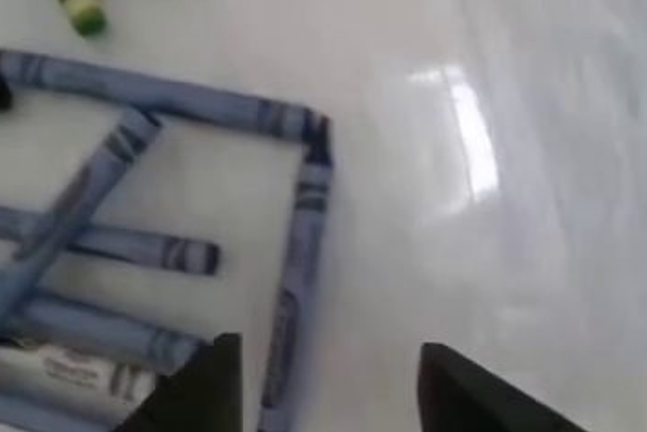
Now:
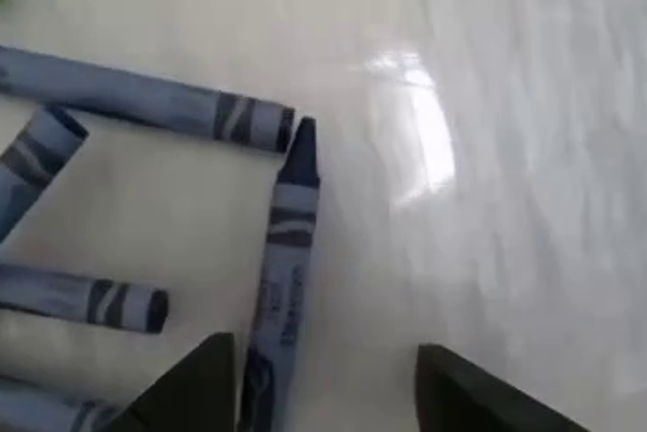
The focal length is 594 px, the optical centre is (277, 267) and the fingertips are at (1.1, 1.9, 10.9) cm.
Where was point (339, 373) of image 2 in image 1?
[352, 324]
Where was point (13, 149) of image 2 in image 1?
[113, 138]
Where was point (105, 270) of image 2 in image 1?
[173, 229]
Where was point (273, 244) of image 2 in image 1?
[299, 209]
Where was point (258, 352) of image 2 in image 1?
[286, 290]
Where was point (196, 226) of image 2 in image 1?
[242, 196]
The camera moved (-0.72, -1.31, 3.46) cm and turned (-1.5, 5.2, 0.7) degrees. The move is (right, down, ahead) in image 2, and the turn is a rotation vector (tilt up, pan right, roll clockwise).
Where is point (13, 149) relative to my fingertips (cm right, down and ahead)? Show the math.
In image 1: (113, 138)
Lens distortion: small
Corrected for the turn = (113, 138) rotated by (1.5, -5.2, -0.7) degrees = (50, 120)
Disparity in x = 50 − 13 = 37 px
Pixels from centre = 50 − 277 = -227 px
Depth = (focal length × move right − pixels from centre × move ahead) / disparity = (594 × (-0.72) − (-227) × 3.46) / 37 = (-427.68 − (-785.42)) / 37 = 357.74 / 37 = 9.7 cm
Right of the camera = (x − centre x) × depth / focal length = (13 − 277) × 9.7 / 594 = -4.3 cm
Down from the camera = (y − centre y) × depth / focal length = (149 − 267) × 9.7 / 594 = -1.9 cm
Offset = (right, down, depth) − fingertips = (-4.3, -1.9, 9.7) − (1.1, 1.9, 10.9) = (-5.4, -3.8, -1.2) cm
If I closed now, would that point be between the fingertips? no
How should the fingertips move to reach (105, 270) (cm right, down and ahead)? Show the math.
In image 1: (173, 229)
Lens distortion: small
Corrected for the turn = (173, 229) rotated by (1.5, -5.2, -0.7) degrees = (116, 214)
Disparity in y = 214 − 270 = -56 px
Pixels from centre = 214 − 267 = -53 px
Depth = (focal length × move down − pixels from centre × move ahead) / disparity = (594 × (-1.31) − (-53) × 3.46) / (-56) = (-778.14 − (-183.38)) / (-56) = -594.76 / (-56) = 10.6 cm
Right of the camera = (x − centre x) × depth / focal length = (105 − 277) × 10.6 / 594 = -3.1 cm
Down from the camera = (y − centre y) × depth / focal length = (270 − 267) × 10.6 / 594 = 0.1 cm
Offset = (right, down, depth) − fingertips = (-3.1, 0.1, 10.6) − (1.1, 1.9, 10.9) = (-4.2, -1.8, -0.3) cm
If I closed now, would that point be between the fingertips? maybe
